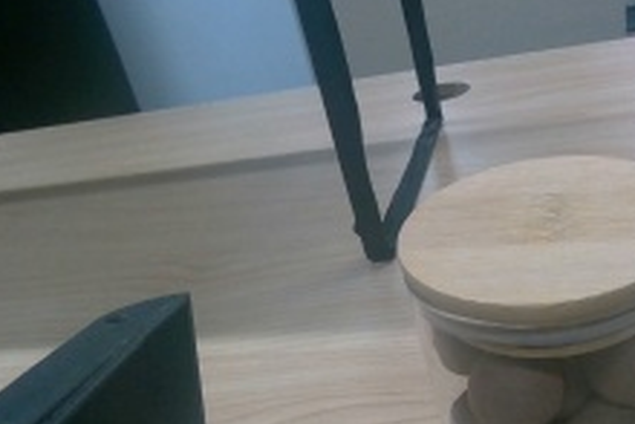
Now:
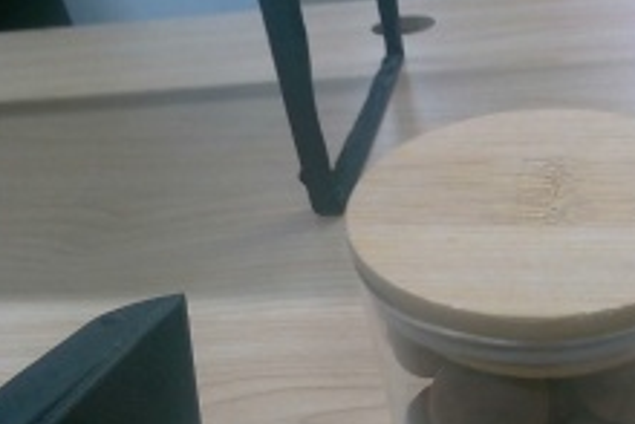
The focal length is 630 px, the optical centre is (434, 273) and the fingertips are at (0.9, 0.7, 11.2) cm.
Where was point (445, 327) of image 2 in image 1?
[471, 317]
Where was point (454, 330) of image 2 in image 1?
[478, 319]
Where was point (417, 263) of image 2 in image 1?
[450, 274]
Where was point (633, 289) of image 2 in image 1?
[612, 282]
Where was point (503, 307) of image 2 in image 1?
[513, 299]
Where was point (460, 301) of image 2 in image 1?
[482, 297]
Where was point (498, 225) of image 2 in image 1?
[512, 244]
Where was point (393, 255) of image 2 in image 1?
[433, 269]
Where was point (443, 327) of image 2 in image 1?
[469, 318]
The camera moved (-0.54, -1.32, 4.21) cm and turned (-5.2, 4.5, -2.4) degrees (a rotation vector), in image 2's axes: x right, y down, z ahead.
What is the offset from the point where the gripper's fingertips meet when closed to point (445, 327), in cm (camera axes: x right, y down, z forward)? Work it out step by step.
Same point in image 1: (471, 317)
Lens distortion: small
Corrected for the turn = (471, 317) rotated by (5.2, -4.5, 2.4) degrees = (421, 260)
Parallax in y = 260 − 327 = -67 px
Pixels from centre = 260 − 273 = -13 px
Depth = (focal length × move down − pixels from centre × move ahead) ÷ parallax = (630 × (-1.32) − (-13) × 4.21) ÷ (-67) = (-831.6 − (-54.73)) ÷ (-67) = -776.87 ÷ (-67) = 11.6 cm
Right of the camera = (x − centre x) × depth ÷ focal length = (445 − 434) × 11.6 ÷ 630 = 0.2 cm
Down from the camera = (y − centre y) × depth ÷ focal length = (327 − 273) × 11.6 ÷ 630 = 1.0 cm
From the fingertips = (right, down, depth) − fingertips = (0.2, 1.0, 11.6) − (0.9, 0.7, 11.2) = (-0.7, 0.3, 0.4) cm
Between the fingers? yes
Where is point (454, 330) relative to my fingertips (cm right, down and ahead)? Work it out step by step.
Same point in image 1: (478, 319)
Lens distortion: small
Corrected for the turn = (478, 319) rotated by (5.2, -4.5, 2.4) degrees = (428, 262)
Parallax in y = 262 − 330 = -68 px
Pixels from centre = 262 − 273 = -11 px
Depth = (focal length × move down − pixels from centre × move ahead) ÷ parallax = (630 × (-1.32) − (-11) × 4.21) ÷ (-68) = (-831.6 − (-46.31)) ÷ (-68) = -785.29 ÷ (-68) = 11.5 cm
Right of the camera = (x − centre x) × depth ÷ focal length = (454 − 434) × 11.5 ÷ 630 = 0.4 cm
Down from the camera = (y − centre y) × depth ÷ focal length = (330 − 273) × 11.5 ÷ 630 = 1.0 cm
From the fingertips = (right, down, depth) − fingertips = (0.4, 1.0, 11.5) − (0.9, 0.7, 11.2) = (-0.5, 0.3, 0.3) cm
Between the fingers? yes
